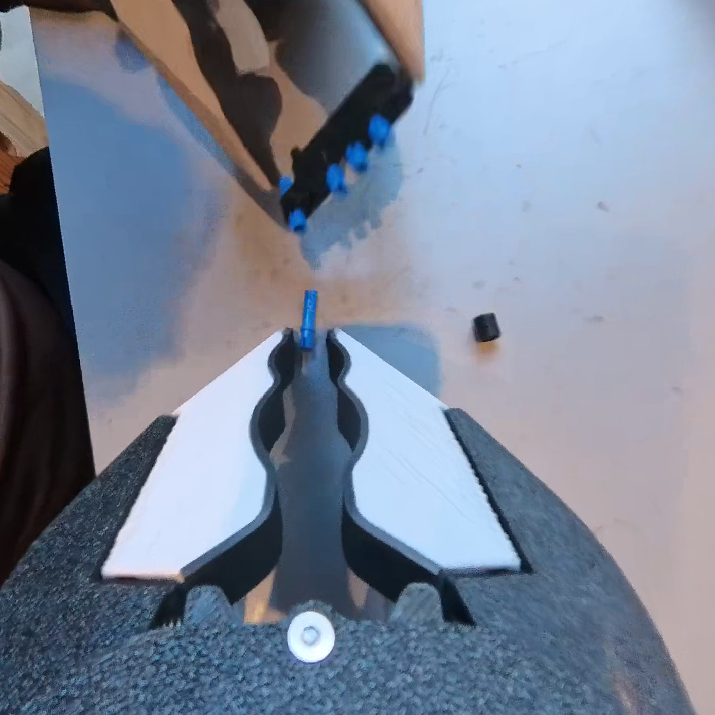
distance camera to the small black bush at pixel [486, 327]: 0.144 m
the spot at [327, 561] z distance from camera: 0.135 m
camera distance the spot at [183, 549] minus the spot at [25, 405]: -0.148 m
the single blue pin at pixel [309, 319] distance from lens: 0.150 m
